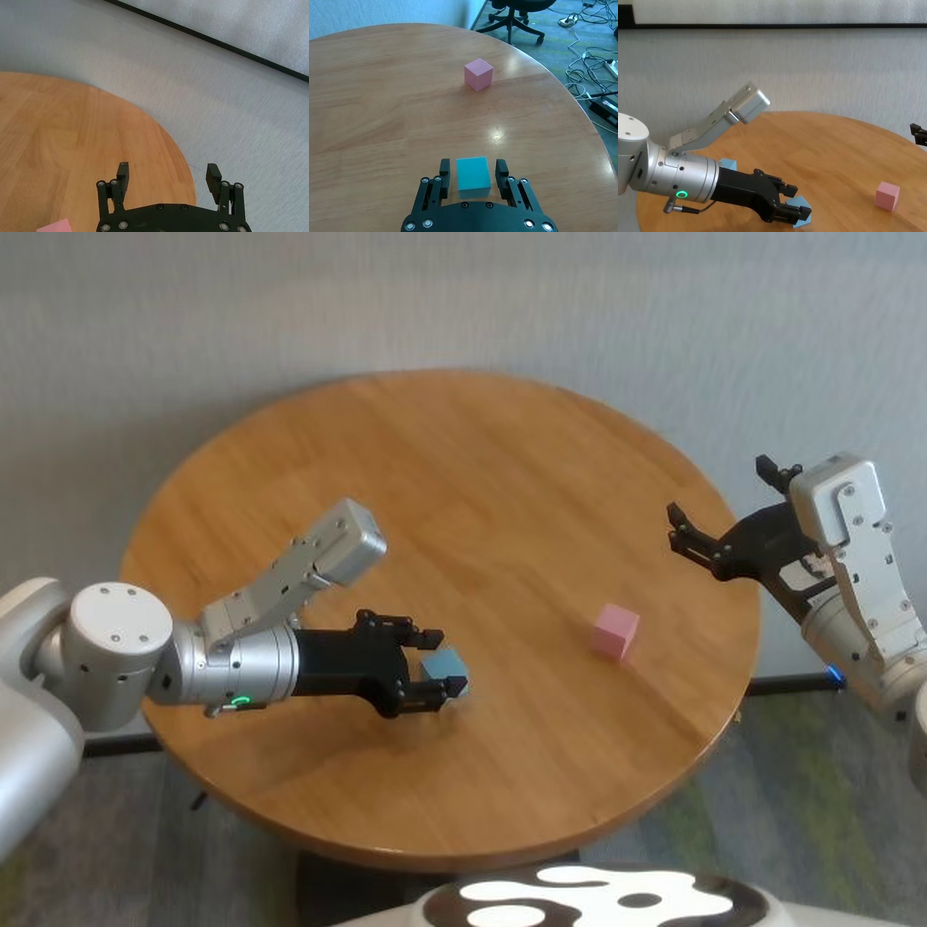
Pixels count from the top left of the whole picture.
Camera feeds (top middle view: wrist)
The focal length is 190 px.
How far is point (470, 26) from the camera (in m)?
1.788
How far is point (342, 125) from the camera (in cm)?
25.1
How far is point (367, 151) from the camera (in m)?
0.225
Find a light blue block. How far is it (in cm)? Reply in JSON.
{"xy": [473, 177], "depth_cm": 17.2}
